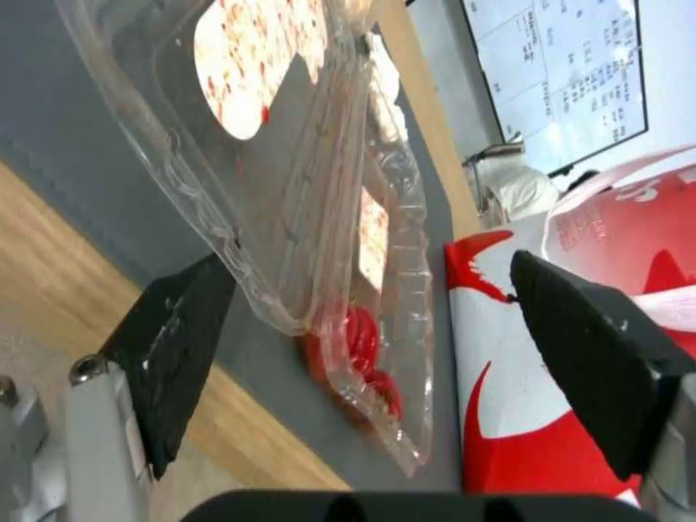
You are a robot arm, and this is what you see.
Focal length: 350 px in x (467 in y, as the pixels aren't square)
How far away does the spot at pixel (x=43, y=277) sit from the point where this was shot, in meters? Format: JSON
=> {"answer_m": 0.088}
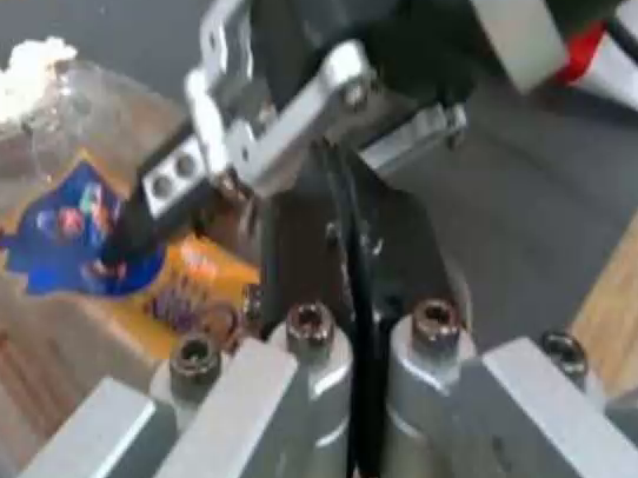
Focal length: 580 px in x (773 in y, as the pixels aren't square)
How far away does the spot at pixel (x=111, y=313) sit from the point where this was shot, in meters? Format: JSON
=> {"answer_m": 0.184}
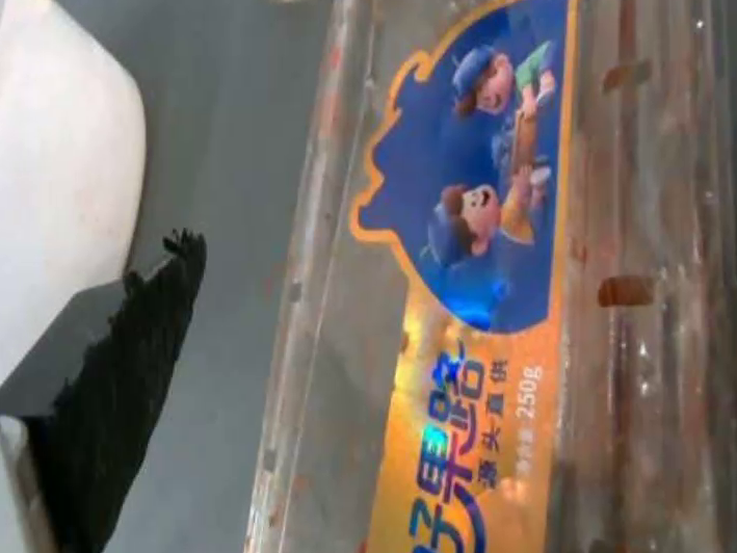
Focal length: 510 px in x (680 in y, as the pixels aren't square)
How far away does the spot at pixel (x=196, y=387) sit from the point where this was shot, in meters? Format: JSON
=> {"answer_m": 0.216}
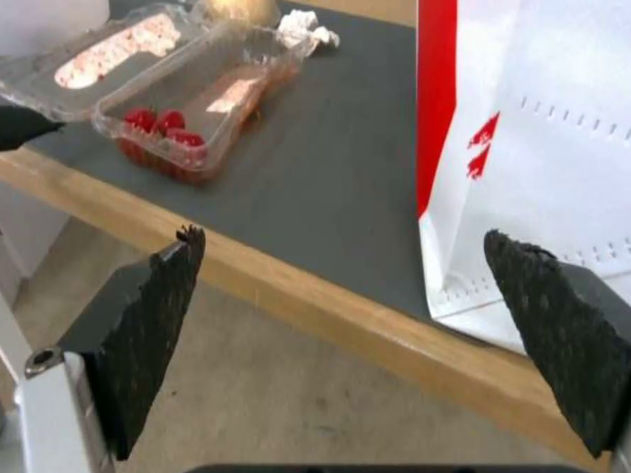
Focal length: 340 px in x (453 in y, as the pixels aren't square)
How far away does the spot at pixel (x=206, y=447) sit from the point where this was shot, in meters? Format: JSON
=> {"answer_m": 0.883}
